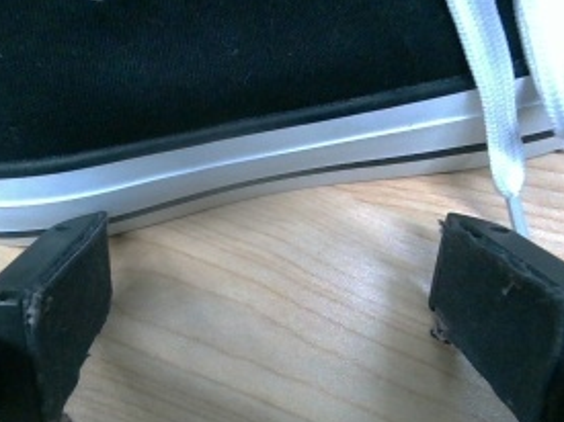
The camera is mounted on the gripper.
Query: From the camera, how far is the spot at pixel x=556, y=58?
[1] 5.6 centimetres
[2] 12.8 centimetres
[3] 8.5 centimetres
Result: 3
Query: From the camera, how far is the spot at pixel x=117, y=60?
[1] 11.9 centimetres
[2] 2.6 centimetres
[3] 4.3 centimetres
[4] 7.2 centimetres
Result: 4
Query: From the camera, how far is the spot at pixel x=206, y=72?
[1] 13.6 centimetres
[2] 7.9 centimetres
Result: 2
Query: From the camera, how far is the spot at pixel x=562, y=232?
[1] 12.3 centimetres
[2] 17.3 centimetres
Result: 1
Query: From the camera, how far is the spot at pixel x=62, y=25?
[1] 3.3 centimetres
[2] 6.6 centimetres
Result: 2
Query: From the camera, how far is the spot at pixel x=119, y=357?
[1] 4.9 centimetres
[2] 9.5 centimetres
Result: 2
